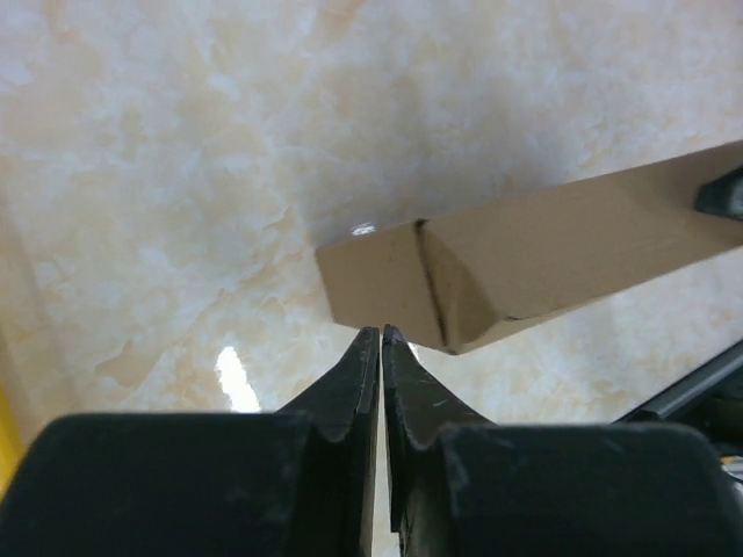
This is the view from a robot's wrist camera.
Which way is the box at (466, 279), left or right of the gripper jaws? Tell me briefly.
Relative to the gripper, the box at (466, 279) is on the right.
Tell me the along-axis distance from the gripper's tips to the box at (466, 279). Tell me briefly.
The along-axis distance from the fingertips to the box at (466, 279) works out to 1.5 inches.
